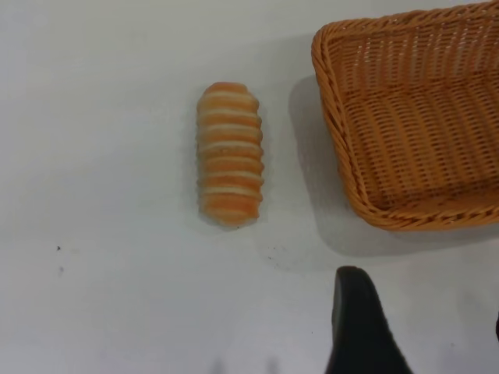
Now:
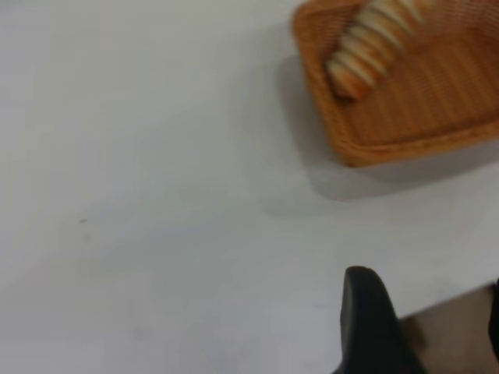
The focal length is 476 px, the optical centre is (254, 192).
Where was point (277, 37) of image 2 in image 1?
[295, 55]
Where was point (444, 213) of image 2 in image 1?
[468, 282]
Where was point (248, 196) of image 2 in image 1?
[245, 241]
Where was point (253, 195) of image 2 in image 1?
[251, 240]
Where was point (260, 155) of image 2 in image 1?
[263, 193]
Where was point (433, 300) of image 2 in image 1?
out of view
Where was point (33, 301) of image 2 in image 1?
out of view
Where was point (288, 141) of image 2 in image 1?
[296, 179]
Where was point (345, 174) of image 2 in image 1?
[359, 225]
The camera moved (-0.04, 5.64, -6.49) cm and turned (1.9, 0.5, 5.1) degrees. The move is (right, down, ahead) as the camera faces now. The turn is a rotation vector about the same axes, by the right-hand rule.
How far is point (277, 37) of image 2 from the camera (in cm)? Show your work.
Match in image 1: (295, 55)
Lens distortion: small
Corrected for the turn = (295, 55) rotated by (-1.9, -0.5, -5.1) degrees = (279, 69)
Shift in y = 69 - 37 = 32 px
Pixels from centre = 69 - 192 = -123 px
Depth = (focal length * move down - pixels from centre * move ahead) / shift = (476 * 5.64 - (-123) * (-6.49)) / 32 = (2684.64 - 798.27) / 32 = 1886.37 / 32 = 58.9 cm
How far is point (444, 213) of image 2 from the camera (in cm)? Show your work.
Match in image 1: (468, 282)
Lens distortion: small
Corrected for the turn = (468, 282) rotated by (-1.9, -0.5, -5.1) degrees = (472, 279)
Shift in y = 279 - 213 = 66 px
Pixels from centre = 279 - 192 = 87 px
Depth = (focal length * move down - pixels from centre * move ahead) / shift = (476 * 5.64 - 87 * (-6.49)) / 66 = (2684.64 - (-564.63)) / 66 = 3249.27 / 66 = 49.2 cm
